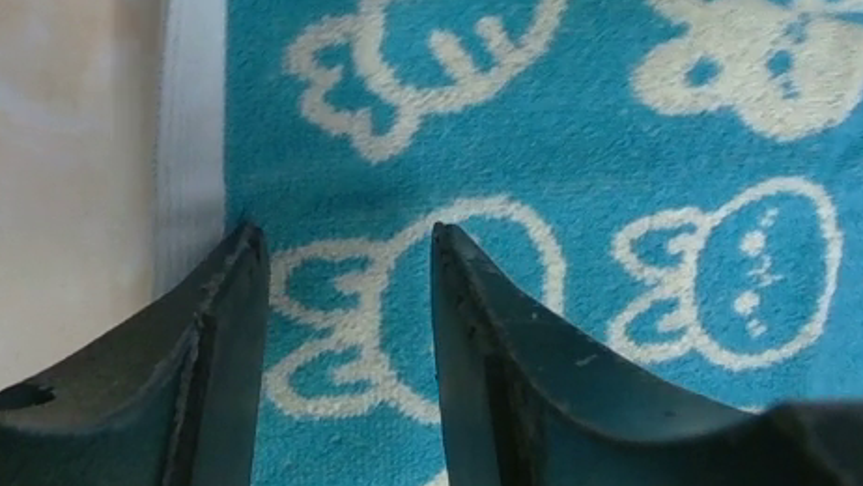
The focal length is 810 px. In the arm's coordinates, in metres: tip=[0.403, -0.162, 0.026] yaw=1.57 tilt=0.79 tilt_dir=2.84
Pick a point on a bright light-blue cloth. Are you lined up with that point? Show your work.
Bright light-blue cloth: at (639, 32)
Spot straight below the gripper: (336, 235)
Gap right in the picture ≈ 0.064 m
Gap up in the picture ≈ 0.039 m
Picture right, in the arm's axes = (cos(yaw), sin(yaw)) = (cos(1.57), sin(1.57)) = (0.001, 1.000)
Picture up, in the arm's axes = (-sin(yaw), cos(yaw)) = (-1.000, 0.001)
Move = gap right × picture right + gap up × picture up = 0.064 × (0.001, 1.000) + 0.039 × (-1.000, 0.001) = (-0.039, 0.064) m
New position = tip + move = (0.403, -0.162) + (-0.039, 0.064) = (0.364, -0.098) m
Distance to move = √((-0.039)² + 0.064²) = 0.075 m
Lined up (within 0.02 m)? 0.075 ≥ 0.02, so no
